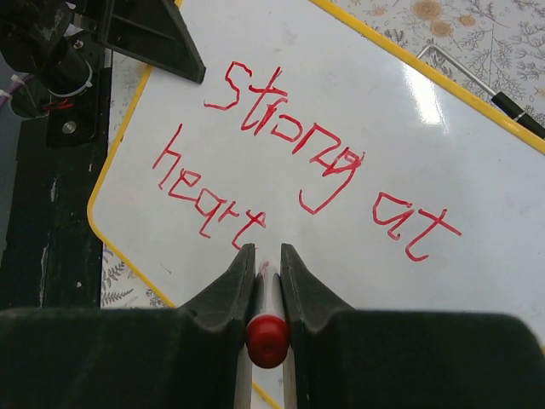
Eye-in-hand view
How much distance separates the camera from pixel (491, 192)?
8 in
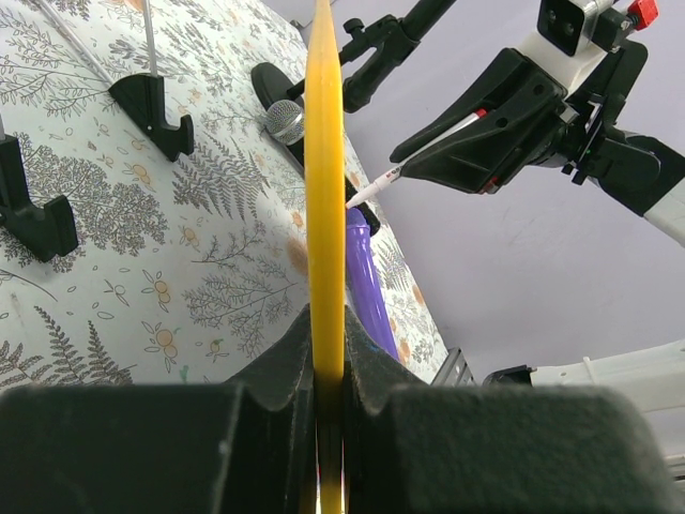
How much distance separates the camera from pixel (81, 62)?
12 in
